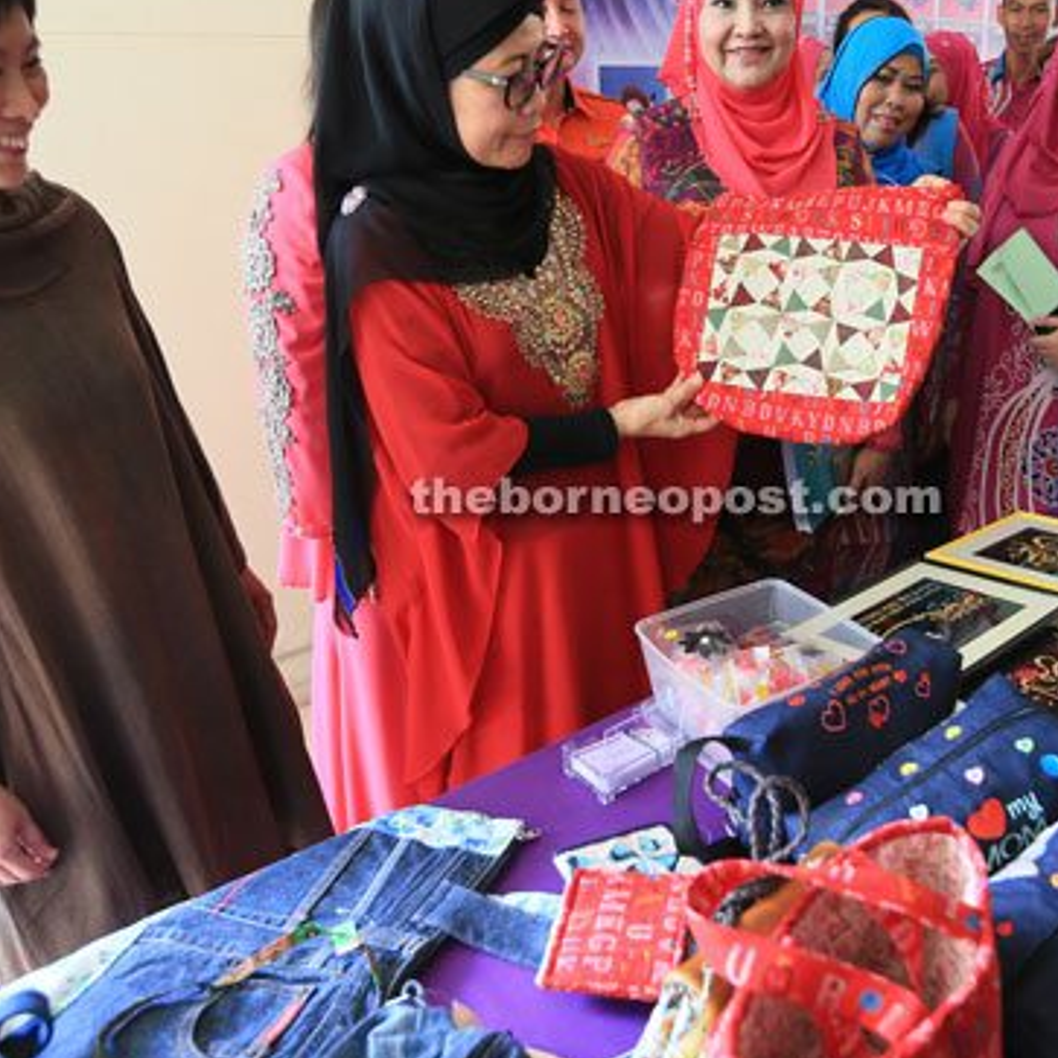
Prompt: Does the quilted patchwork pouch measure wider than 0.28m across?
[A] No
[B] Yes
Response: [B]

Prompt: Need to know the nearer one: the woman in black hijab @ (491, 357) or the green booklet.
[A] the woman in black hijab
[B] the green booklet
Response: [A]

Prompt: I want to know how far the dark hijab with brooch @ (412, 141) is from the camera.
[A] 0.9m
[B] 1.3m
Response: [B]

